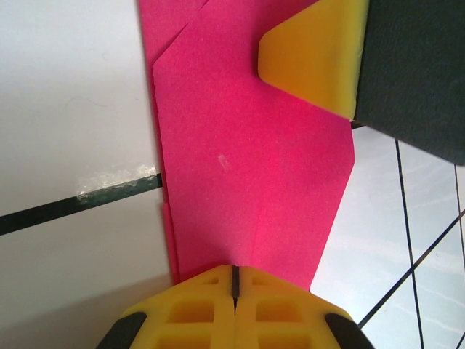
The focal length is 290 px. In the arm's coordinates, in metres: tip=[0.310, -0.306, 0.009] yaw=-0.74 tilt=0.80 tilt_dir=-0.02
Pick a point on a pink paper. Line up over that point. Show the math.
Pink paper: pixel (259, 161)
Spot straight below the gripper: (228, 277)
Gap right in the picture ≈ 0.012 m
Gap up in the picture ≈ 0.040 m
Picture right, in the arm's axes = (cos(yaw), sin(yaw)) = (cos(-0.74), sin(-0.74)) = (0.738, -0.674)
Picture up, in the arm's axes = (-sin(yaw), cos(yaw)) = (0.674, 0.738)
Move = gap right × picture right + gap up × picture up = 0.012 × (0.738, -0.674) + 0.040 × (0.674, 0.738) = (0.036, 0.021) m
Target = tip + move = (0.310, -0.306) + (0.036, 0.021) = (0.346, -0.285) m
Length of the move = √(0.036² + 0.021²) = 0.042 m
Lined up before moving (within 0.02 m)? 0.042 ≥ 0.02, so no
